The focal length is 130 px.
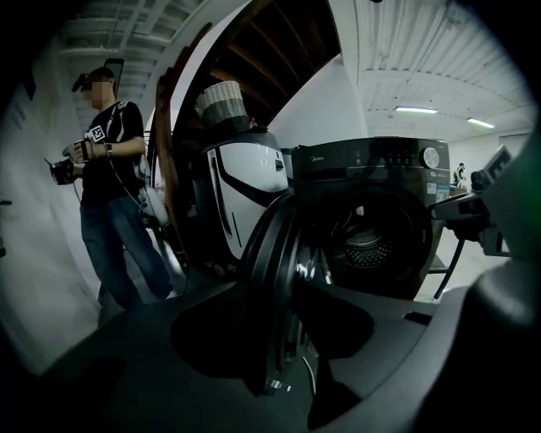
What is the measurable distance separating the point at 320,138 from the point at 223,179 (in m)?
1.536

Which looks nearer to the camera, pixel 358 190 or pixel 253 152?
pixel 358 190

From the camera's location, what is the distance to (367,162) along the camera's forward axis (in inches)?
13.00

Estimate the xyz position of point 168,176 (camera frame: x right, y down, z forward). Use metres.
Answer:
(-1.116, -0.460, 1.157)

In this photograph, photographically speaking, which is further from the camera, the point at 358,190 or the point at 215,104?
the point at 215,104

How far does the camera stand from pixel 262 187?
28.88 inches

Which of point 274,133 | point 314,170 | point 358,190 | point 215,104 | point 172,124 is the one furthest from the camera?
point 274,133

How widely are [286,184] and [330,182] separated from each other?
50.8 cm

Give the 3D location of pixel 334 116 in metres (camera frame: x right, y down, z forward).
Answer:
(0.866, -1.375, 1.351)

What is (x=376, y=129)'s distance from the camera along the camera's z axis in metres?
3.083

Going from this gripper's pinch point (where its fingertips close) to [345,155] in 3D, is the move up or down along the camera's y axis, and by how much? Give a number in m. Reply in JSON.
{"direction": "up", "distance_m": 0.259}

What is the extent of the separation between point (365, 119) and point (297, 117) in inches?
44.19

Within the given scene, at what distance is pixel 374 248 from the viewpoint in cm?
61.0

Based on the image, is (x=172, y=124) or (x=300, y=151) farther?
(x=172, y=124)

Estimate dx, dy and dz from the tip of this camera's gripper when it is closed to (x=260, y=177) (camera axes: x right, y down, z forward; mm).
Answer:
(-62, -292, 614)

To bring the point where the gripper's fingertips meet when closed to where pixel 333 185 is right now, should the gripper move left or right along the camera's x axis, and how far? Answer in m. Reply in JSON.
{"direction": "right", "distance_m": 0.213}

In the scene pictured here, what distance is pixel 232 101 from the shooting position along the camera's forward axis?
71.0 centimetres

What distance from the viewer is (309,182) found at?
1.499 ft

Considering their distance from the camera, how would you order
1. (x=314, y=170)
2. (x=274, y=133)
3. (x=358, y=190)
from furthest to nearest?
(x=274, y=133)
(x=314, y=170)
(x=358, y=190)

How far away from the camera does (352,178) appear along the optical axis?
370mm

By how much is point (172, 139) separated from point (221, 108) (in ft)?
2.859

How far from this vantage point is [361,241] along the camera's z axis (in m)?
0.706

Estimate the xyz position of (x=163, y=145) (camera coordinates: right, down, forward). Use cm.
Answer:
(-115.8, -78.6, 104.3)

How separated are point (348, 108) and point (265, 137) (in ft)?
5.006

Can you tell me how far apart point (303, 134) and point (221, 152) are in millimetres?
1426

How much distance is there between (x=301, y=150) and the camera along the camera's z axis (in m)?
0.436

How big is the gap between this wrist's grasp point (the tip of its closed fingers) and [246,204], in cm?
66.0
